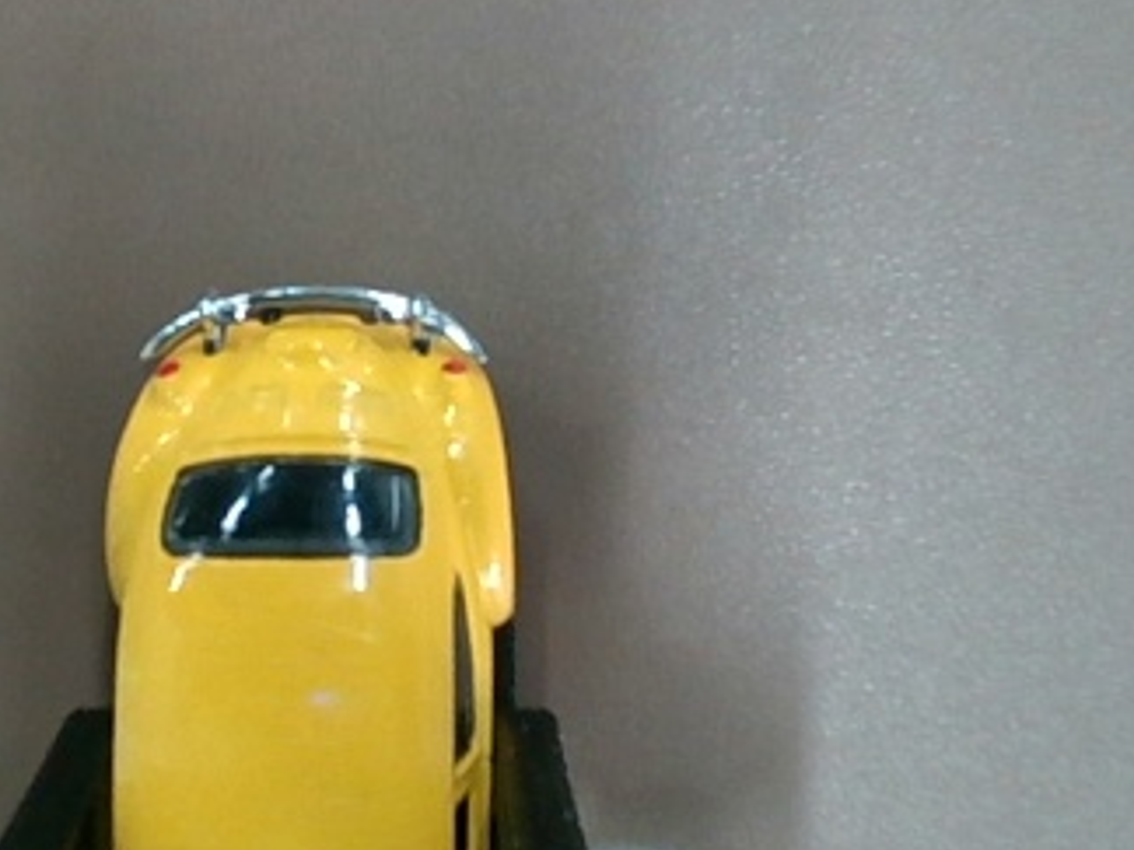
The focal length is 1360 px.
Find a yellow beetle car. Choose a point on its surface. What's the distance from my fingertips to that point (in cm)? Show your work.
Where the fingertips would meet: pixel (307, 783), depth: about 16.4 cm
Yellow beetle car: pixel (306, 484), depth: about 13.1 cm
Forward = object depth - fingertip depth = 13.1 - 16.4 = -3.3 cm
Right of the fingertips: about 0.2 cm
Down from the fingertips: about -4.2 cm
Total distance = sqrt(forward^2 + right^2 + down^2) = sqrt((-3.3)^2 + 0.2^2 + (-4.2)^2) = 5.3 cm
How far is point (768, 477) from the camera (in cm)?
15.9
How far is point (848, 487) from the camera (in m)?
0.158
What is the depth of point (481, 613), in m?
0.137
